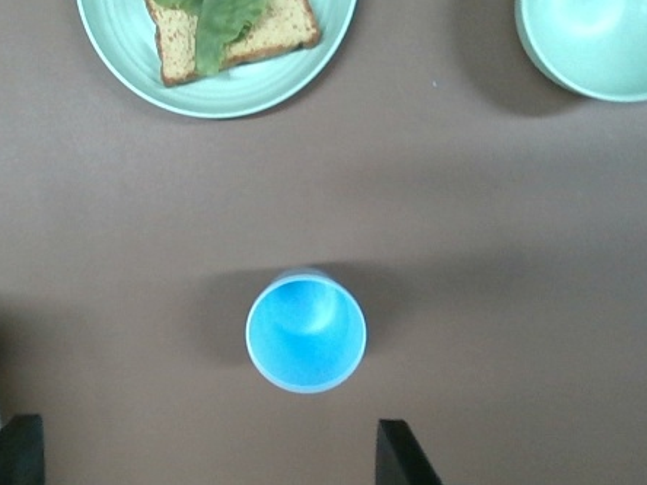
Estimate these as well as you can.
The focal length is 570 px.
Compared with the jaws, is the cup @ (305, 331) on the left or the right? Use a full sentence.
Horizontally, the cup @ (305, 331) is offset from the gripper to the right.
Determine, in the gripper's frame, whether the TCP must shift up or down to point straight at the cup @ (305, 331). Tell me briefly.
Move the gripper down.
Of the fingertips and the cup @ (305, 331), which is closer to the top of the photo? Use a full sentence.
The cup @ (305, 331) is nearer the top of the photo than the fingertips.
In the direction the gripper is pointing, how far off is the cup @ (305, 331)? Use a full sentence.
The forward distance from the fingertips along the approach axis to the cup @ (305, 331) is 11.0 inches.
